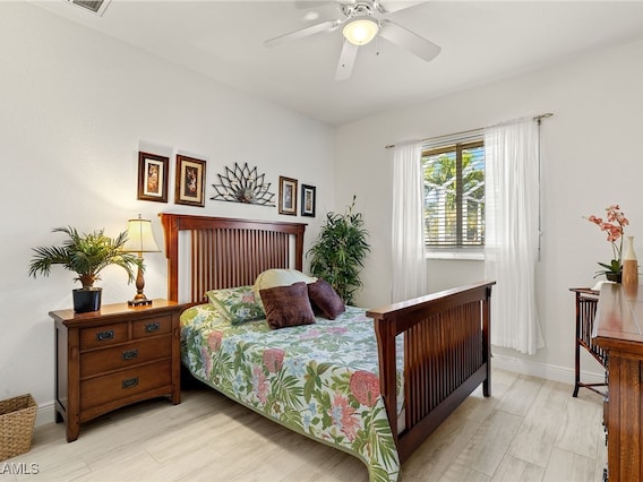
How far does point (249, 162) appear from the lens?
3545 millimetres

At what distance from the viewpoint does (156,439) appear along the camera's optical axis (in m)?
2.07

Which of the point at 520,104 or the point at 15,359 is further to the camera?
the point at 520,104

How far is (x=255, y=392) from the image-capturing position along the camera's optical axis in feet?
7.03

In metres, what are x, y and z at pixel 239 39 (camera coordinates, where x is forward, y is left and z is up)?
(2.58, 0.62, 1.53)

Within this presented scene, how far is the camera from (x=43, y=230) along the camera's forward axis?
7.47 feet

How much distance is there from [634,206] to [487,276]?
1.20 m

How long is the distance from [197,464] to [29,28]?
9.52 feet

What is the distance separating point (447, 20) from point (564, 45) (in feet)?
3.54

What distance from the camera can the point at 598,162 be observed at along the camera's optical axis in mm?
2756

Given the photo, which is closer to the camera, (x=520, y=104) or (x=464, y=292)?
(x=464, y=292)

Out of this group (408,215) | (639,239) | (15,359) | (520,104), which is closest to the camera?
(15,359)

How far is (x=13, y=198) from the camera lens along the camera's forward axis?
2.16 meters

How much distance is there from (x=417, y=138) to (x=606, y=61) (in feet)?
5.36

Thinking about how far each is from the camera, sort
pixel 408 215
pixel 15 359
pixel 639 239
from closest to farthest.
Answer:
pixel 15 359 < pixel 639 239 < pixel 408 215

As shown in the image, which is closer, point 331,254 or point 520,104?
point 520,104

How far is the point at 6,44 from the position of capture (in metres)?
2.15

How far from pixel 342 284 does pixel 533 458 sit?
246 cm

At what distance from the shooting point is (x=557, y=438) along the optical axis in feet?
6.65

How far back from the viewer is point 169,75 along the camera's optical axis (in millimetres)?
2928

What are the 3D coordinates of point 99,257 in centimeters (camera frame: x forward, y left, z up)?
(226, 148, -11)

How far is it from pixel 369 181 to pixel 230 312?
237 centimetres

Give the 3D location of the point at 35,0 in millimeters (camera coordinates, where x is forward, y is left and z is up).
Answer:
(2211, 1854, 1560)
